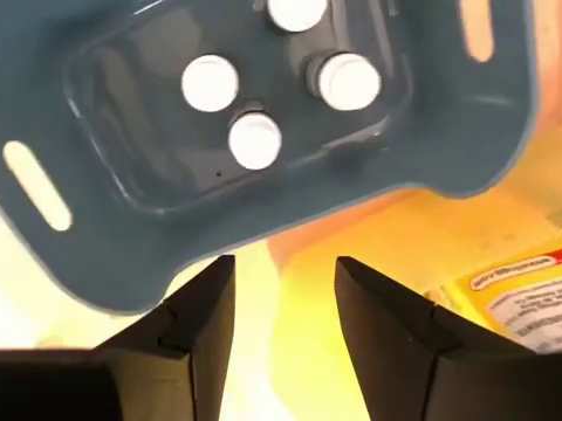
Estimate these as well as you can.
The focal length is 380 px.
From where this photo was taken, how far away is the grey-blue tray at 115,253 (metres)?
0.142

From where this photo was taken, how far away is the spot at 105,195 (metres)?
0.156

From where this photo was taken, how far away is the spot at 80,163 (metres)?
0.147

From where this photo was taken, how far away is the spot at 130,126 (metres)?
0.156

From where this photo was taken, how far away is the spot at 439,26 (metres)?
0.128

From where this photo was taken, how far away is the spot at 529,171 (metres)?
0.161

